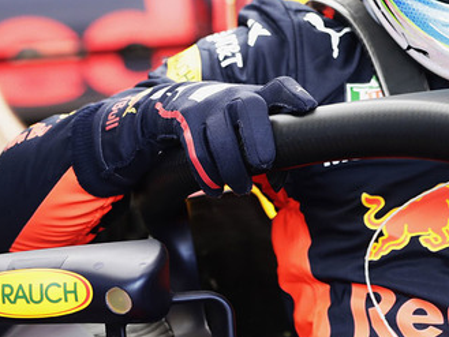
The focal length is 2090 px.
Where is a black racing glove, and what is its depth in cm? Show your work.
Position in the image: (198, 128)
Endpoints: (100, 142), (315, 104)
Size in pixels = sqrt((315 - 100)^2 + (142 - 104)^2) = 218 px
Actual size ≈ 18.6 cm
Distance from the camera = focal length * actual size / size in pixels = 2090 * 18.6 / 218 = 178.3 cm
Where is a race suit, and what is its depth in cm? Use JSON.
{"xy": [446, 197], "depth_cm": 196.3}
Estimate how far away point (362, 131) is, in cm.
175.7
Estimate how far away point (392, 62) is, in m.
2.037
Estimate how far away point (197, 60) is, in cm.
202.5
